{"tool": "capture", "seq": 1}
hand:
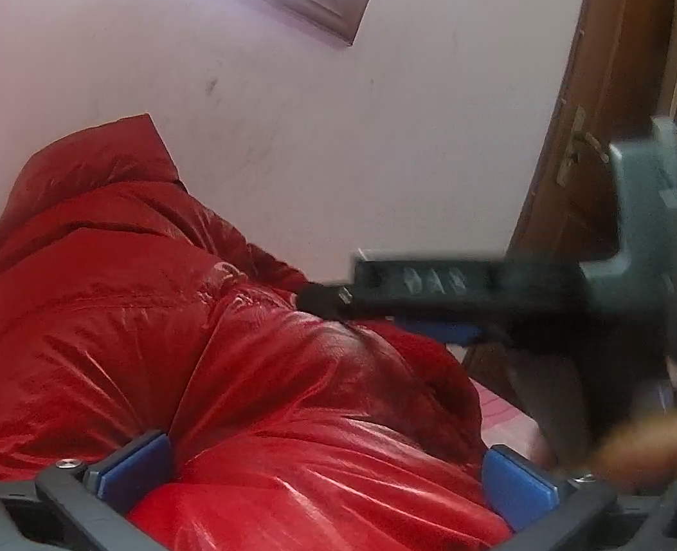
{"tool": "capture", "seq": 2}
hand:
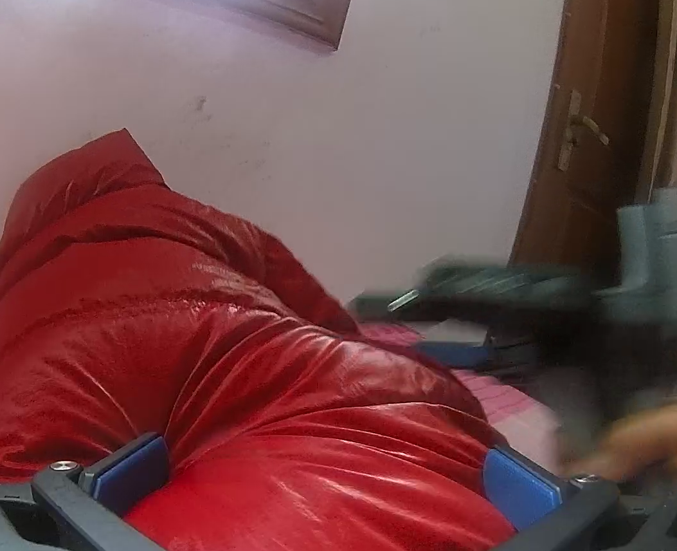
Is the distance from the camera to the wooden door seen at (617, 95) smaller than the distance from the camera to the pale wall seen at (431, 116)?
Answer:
No.
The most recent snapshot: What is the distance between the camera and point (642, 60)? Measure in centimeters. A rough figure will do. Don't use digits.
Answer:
Eighty-three centimetres.
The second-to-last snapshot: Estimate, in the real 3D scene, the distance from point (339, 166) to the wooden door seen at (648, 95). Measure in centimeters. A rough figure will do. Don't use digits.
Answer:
Seventy-eight centimetres.
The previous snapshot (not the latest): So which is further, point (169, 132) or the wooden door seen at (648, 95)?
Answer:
The wooden door seen at (648, 95).
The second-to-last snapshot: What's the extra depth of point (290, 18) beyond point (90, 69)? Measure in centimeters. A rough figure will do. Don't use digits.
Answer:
Nine centimetres.
